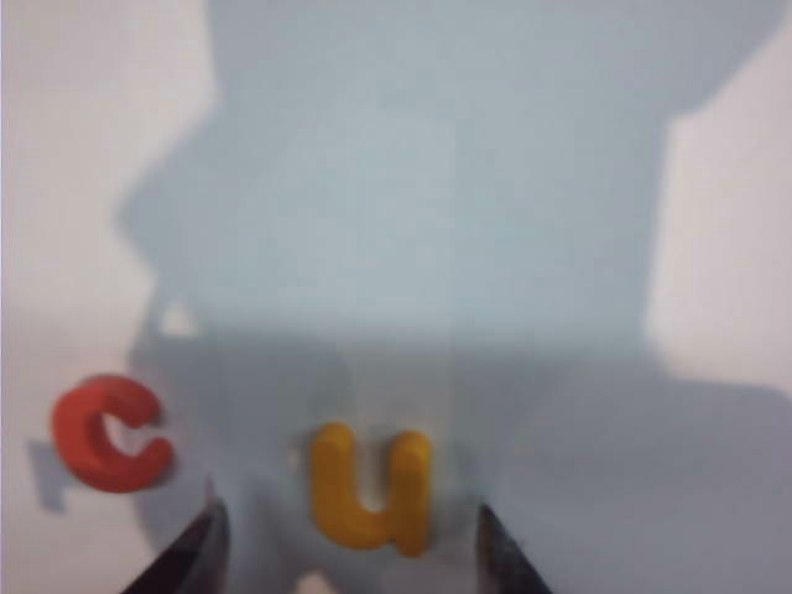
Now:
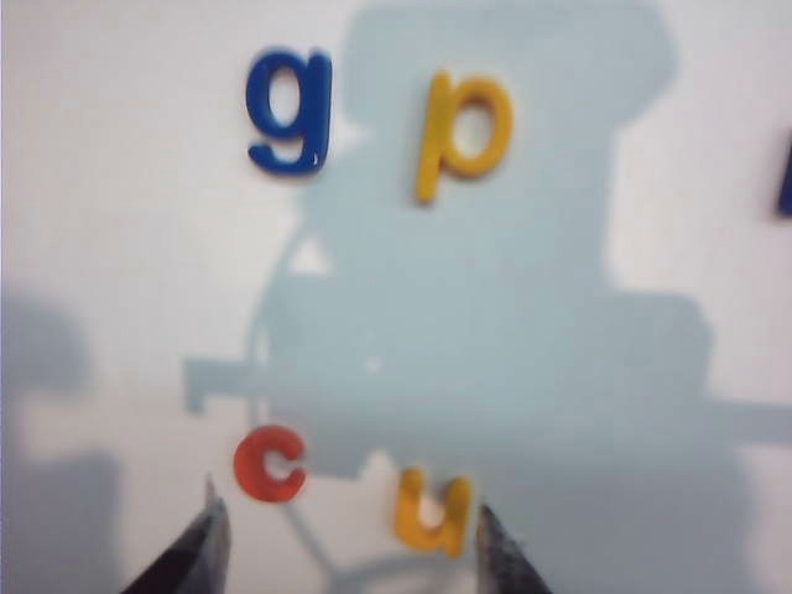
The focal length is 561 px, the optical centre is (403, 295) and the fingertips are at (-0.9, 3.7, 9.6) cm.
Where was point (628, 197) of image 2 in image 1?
out of view
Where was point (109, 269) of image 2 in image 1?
out of view
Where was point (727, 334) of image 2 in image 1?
out of view
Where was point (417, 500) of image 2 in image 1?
[346, 472]
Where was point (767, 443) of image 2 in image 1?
out of view
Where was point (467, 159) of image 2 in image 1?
out of view
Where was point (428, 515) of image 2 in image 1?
[366, 494]
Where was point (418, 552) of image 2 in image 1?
[358, 549]
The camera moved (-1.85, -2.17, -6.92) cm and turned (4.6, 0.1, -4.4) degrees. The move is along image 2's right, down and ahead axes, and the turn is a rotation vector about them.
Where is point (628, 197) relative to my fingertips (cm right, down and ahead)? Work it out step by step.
Same point in image 1: out of view, so can't triangulate
Depth ≈ 14.7 cm
Right of the camera = (x − centre x) × depth ÷ focal length = (628 − 403) × 14.7 ÷ 561 = 5.9 cm
Down from the camera = (y − centre y) × depth ÷ focal length = (197 − 295) × 14.7 ÷ 561 = -2.6 cm
From the fingertips = (right, down, depth) − fingertips = (5.9, -2.6, 14.7) − (-0.9, 3.7, 9.6) = (6.8, -6.3, 5.1) cm
Is that point where the fingertips would close? no
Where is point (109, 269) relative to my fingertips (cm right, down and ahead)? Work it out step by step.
Same point in image 1: out of view, so can't triangulate
Depth ≈ 17.7 cm
Right of the camera = (x − centre x) × depth ÷ focal length = (109 − 403) × 17.7 ÷ 561 = -9.3 cm
Down from the camera = (y − centre y) × depth ÷ focal length = (269 − 295) × 17.7 ÷ 561 = -0.8 cm
From the fingertips = (right, down, depth) − fingertips = (-9.3, -0.8, 17.7) − (-0.9, 3.7, 9.6) = (-8.4, -4.5, 8.1) cm
Is that point where the fingertips would close? no
